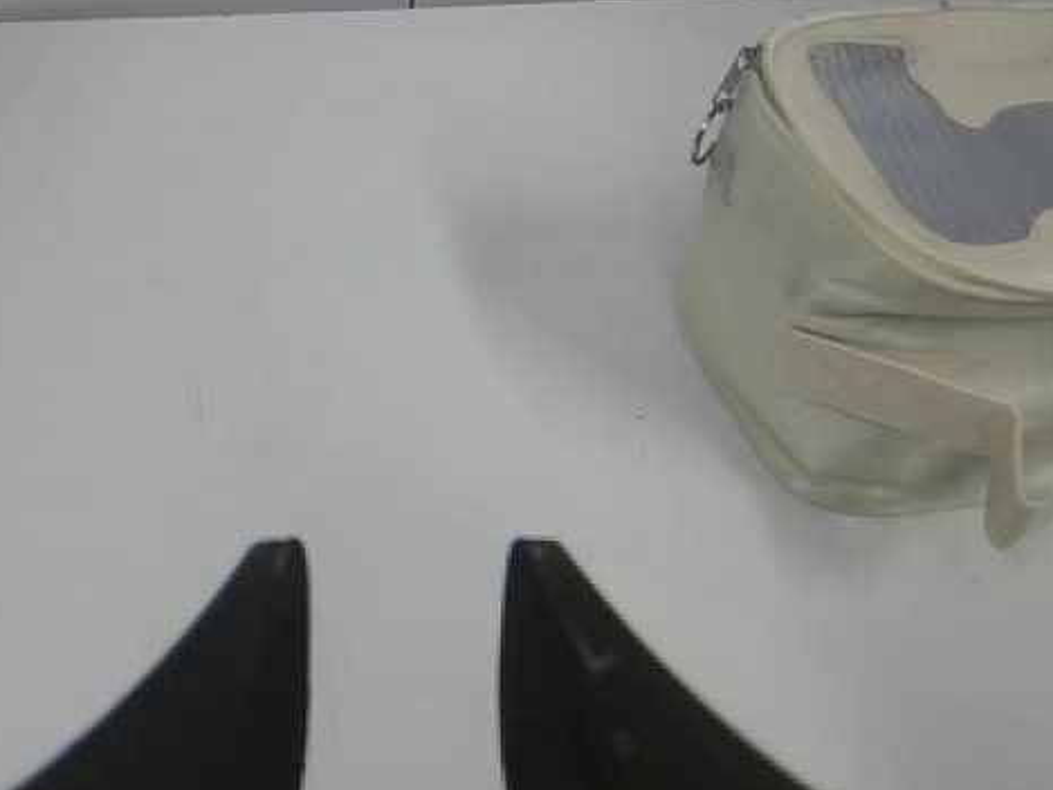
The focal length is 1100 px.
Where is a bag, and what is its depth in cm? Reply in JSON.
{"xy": [885, 328], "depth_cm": 38.5}
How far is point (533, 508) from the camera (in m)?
0.451
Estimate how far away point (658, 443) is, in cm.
47.5
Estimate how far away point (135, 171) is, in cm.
61.5
